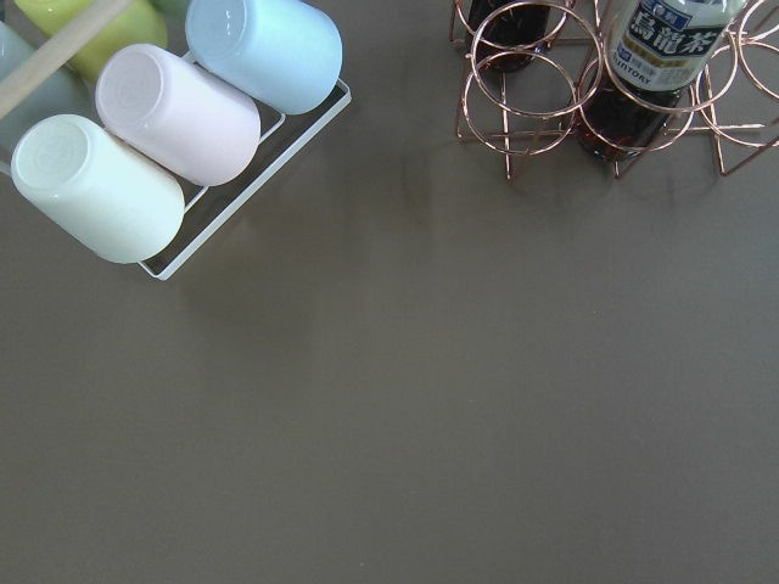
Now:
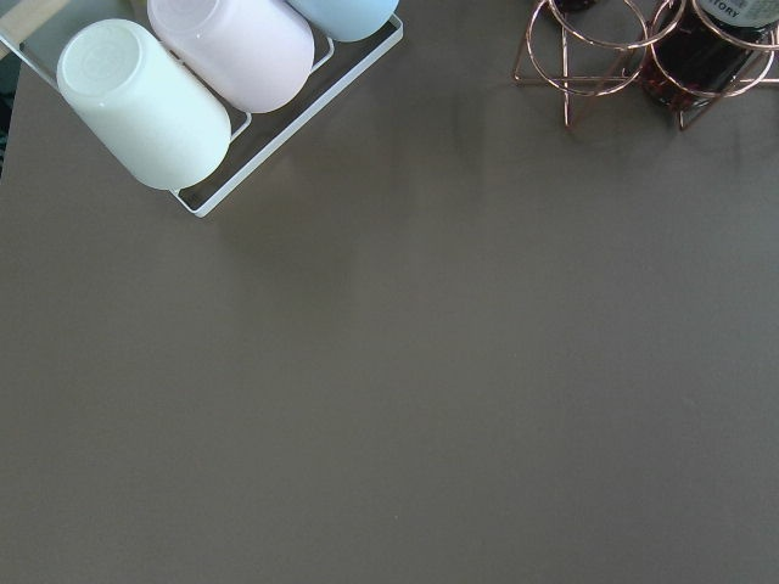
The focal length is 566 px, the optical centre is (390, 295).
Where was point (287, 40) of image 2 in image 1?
[232, 123]
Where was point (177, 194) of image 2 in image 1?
[138, 262]
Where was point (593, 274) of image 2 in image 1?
[540, 319]
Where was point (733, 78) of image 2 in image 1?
[659, 131]
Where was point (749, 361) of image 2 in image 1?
[691, 397]
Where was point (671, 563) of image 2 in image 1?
out of view
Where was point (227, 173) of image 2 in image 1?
[187, 237]
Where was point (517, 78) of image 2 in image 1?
[460, 136]
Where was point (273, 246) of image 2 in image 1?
[234, 305]
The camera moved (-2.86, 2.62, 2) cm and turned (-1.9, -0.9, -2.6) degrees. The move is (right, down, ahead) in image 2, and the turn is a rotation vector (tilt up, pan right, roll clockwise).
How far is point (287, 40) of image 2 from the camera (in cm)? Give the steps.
Same point in image 1: (232, 123)
Lens distortion: small
Without the rotation = (232, 123) rotated by (1.9, 0.9, 2.6) degrees = (248, 96)
Parallax in y = 96 - 40 = 56 px
Pixels from centre = 96 - 295 = -199 px
Depth = (focal length * move down - pixels from centre * move ahead) / parallax = (566 * 2.62 - (-199) * 2) / 56 = (1482.92 - (-398)) / 56 = 1880.92 / 56 = 33.6 cm
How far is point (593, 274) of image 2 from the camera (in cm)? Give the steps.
Same point in image 1: (540, 319)
Lens distortion: small
Without the rotation = (540, 319) rotated by (1.9, 0.9, 2.6) degrees = (549, 307)
Parallax in x = 549 - 593 = -44 px
Pixels from centre = 549 - 390 = 159 px
Depth = (focal length * move right - pixels from centre * move ahead) / parallax = (566 * (-2.86) - 159 * 2) / (-44) = (-1618.76 - 318) / (-44) = -1936.76 / (-44) = 44.0 cm
